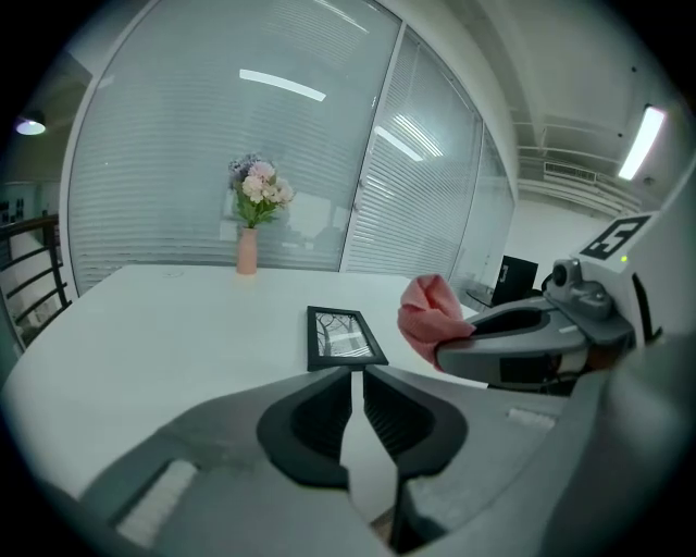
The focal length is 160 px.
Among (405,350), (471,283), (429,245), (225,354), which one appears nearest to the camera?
(225,354)

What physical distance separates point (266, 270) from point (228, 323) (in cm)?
29.2

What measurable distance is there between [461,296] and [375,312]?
163.8 centimetres

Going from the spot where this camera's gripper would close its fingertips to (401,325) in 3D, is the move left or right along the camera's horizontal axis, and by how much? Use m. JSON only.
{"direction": "right", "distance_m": 0.034}

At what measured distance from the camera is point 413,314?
11.6cm

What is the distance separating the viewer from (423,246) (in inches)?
36.08

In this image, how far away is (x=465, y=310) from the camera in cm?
61.0

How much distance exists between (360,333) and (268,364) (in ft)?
0.52

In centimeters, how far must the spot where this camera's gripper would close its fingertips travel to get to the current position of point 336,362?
10.9

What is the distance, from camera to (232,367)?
0.511 ft

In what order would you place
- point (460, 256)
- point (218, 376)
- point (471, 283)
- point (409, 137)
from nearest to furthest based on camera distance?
1. point (218, 376)
2. point (409, 137)
3. point (460, 256)
4. point (471, 283)

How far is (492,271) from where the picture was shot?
2044 millimetres

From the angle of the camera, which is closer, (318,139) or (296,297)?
(296,297)

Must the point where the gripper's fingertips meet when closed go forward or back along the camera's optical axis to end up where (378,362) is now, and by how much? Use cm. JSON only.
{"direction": "forward", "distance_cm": 10.6}

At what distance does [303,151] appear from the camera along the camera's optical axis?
44.5 cm

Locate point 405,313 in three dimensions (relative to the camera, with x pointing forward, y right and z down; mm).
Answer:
(124, 43, 27)

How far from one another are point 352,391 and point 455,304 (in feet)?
0.51

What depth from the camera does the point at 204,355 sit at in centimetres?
15.3

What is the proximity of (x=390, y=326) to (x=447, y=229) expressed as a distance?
989 mm

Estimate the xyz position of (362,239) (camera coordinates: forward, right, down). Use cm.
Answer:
(68.2, 5.3, -17.1)

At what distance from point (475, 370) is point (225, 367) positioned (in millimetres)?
243

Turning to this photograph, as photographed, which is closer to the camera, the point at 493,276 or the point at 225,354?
the point at 225,354

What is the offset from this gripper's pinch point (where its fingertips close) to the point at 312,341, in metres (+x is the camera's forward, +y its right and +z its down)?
(0.117, -0.063, 0.035)

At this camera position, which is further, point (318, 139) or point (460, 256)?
point (460, 256)

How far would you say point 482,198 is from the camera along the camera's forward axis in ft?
3.92

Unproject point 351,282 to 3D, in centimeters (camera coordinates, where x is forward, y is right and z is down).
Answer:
(57.1, 0.5, 0.7)

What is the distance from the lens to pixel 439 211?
89.4 centimetres
